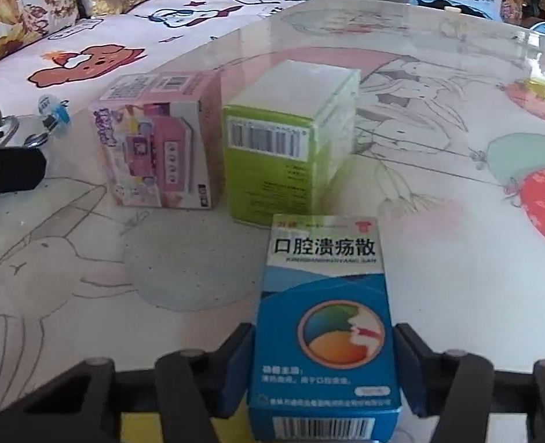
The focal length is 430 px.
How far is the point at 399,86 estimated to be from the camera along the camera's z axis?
37.8 cm

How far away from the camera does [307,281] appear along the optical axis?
137 millimetres

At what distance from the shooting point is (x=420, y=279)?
185 mm

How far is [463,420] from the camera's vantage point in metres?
0.06

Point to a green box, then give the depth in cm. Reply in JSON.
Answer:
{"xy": [283, 140], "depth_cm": 18.4}

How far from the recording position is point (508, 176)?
0.830 ft

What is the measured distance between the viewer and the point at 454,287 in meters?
0.18

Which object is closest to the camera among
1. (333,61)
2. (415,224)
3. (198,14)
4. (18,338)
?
(18,338)

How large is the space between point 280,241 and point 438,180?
142 mm

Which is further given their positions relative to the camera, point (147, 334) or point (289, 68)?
point (289, 68)

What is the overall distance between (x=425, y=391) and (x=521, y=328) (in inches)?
3.85

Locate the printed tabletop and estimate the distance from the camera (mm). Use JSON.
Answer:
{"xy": [503, 232], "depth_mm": 208}

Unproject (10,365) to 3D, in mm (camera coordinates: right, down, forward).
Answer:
(-115, 60, 155)

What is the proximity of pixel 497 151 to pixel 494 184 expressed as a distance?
4.9 centimetres

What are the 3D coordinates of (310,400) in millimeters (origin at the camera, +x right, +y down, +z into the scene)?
(9, 46, 104)

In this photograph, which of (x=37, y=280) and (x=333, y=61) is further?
(x=333, y=61)

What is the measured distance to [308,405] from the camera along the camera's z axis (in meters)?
0.10

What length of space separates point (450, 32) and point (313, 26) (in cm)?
21.0

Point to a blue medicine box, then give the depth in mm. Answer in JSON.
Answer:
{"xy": [325, 325], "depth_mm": 123}

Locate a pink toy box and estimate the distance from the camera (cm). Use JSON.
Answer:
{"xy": [161, 146], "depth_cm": 21.2}

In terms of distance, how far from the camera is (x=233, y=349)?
107 millimetres
